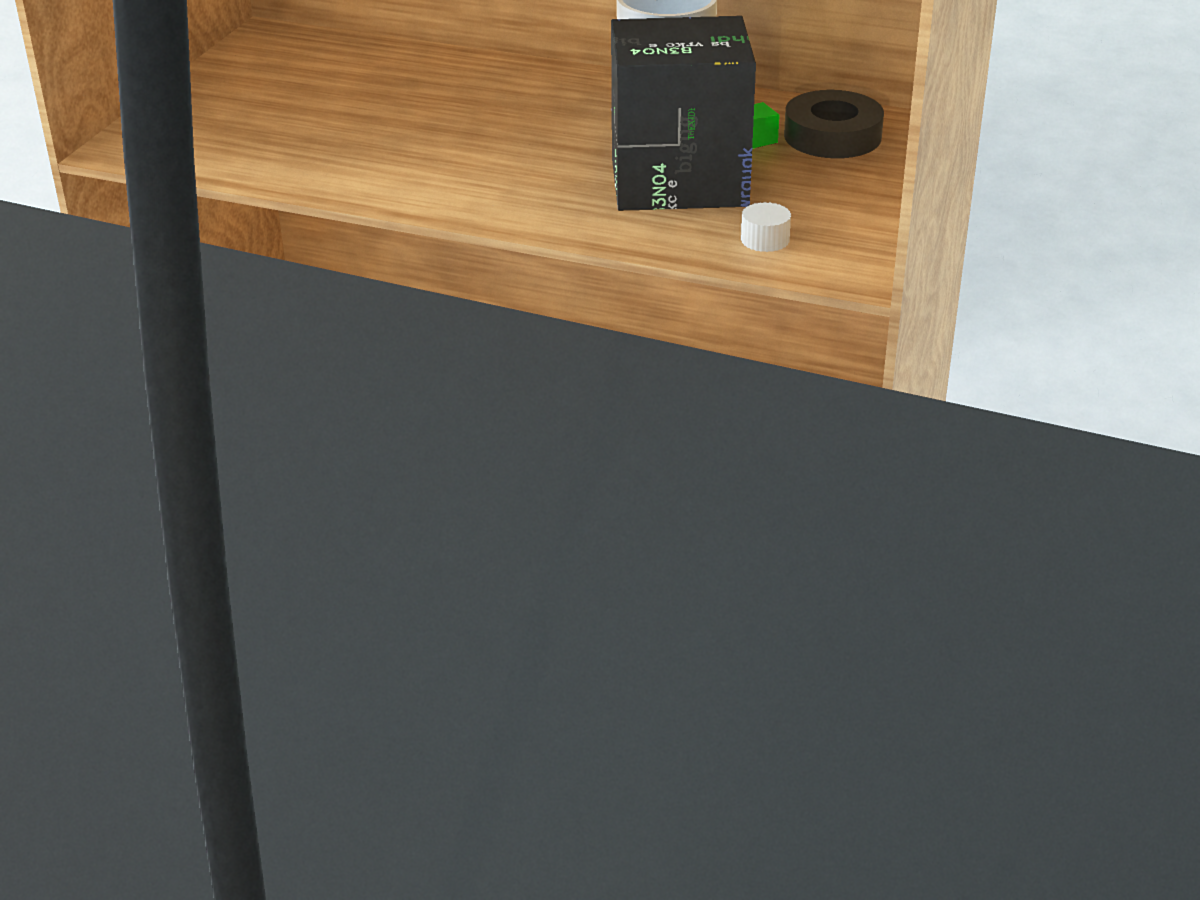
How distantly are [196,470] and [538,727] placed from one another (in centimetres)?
30.8

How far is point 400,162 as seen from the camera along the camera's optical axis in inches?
45.98

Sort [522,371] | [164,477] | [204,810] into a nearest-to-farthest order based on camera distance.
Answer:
[164,477] → [204,810] → [522,371]

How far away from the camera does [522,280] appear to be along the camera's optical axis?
1.425m

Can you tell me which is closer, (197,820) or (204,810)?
(204,810)

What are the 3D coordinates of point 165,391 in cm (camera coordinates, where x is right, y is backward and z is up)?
(-5.9, -23.8, 0.8)

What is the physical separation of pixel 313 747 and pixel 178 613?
0.925 ft

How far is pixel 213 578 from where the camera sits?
258 mm

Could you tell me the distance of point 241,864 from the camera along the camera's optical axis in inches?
11.54

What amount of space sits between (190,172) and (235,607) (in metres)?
0.381

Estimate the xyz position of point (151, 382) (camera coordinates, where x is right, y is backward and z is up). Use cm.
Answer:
(-6.1, -23.9, 0.9)

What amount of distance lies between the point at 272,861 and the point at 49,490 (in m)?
0.205

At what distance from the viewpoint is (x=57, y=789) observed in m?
0.522

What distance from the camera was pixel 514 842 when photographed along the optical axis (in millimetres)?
504

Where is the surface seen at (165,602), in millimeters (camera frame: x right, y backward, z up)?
(-146, -590, -51)

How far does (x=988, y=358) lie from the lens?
6.999 feet

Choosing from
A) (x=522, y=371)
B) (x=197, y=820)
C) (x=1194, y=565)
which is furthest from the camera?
(x=522, y=371)

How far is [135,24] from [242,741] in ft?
0.395

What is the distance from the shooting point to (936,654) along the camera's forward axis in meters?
0.565

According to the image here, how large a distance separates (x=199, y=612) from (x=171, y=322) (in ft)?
0.163

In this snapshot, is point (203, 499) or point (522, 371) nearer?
point (203, 499)

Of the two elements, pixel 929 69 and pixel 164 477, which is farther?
pixel 929 69

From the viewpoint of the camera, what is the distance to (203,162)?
1.171 meters
